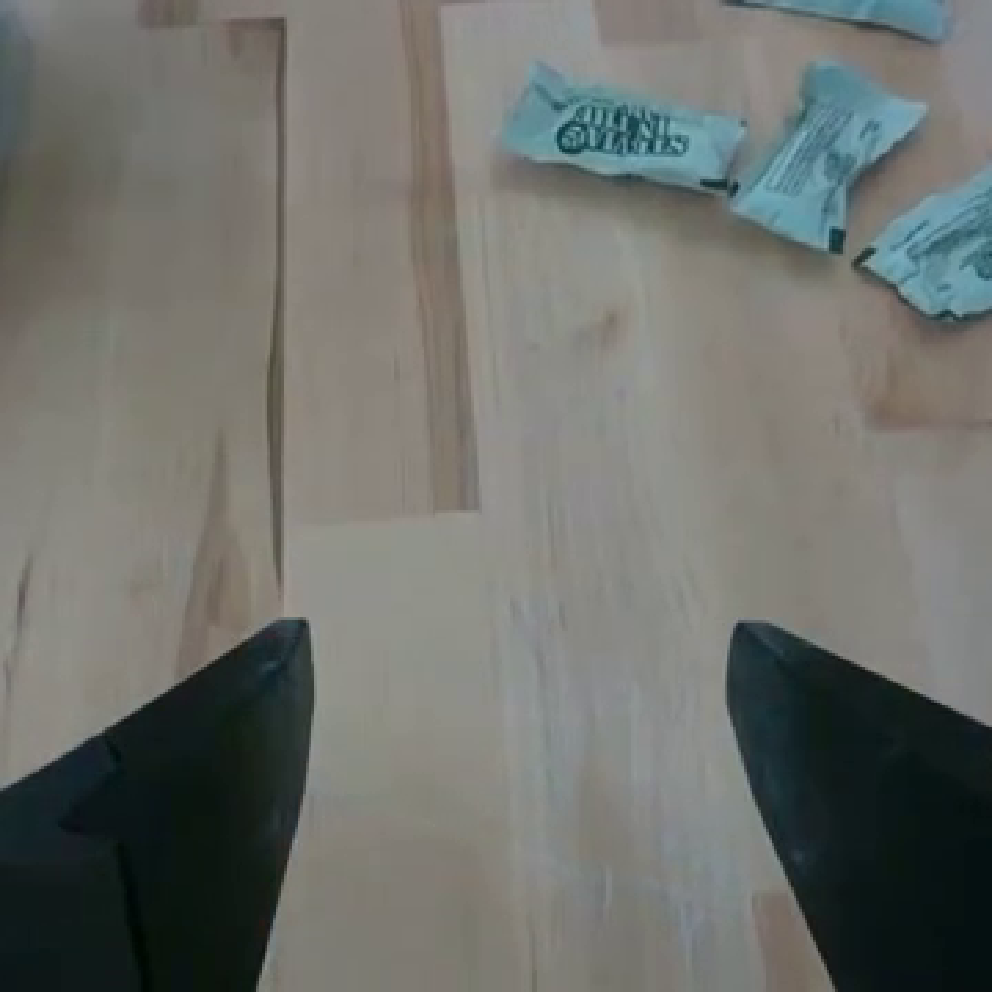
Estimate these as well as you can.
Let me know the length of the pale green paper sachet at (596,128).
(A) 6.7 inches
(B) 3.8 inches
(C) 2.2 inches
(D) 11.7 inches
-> C
